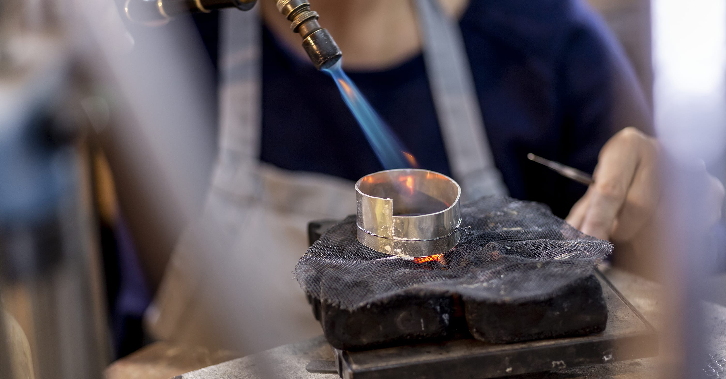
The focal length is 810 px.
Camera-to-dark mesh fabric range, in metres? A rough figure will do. I'd estimate 0.47 meters.
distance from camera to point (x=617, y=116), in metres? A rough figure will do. Point (x=617, y=116) sits about 0.85 meters away.
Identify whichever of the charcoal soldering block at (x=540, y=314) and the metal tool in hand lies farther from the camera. The metal tool in hand sits farther back.
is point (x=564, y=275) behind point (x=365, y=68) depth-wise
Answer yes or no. No
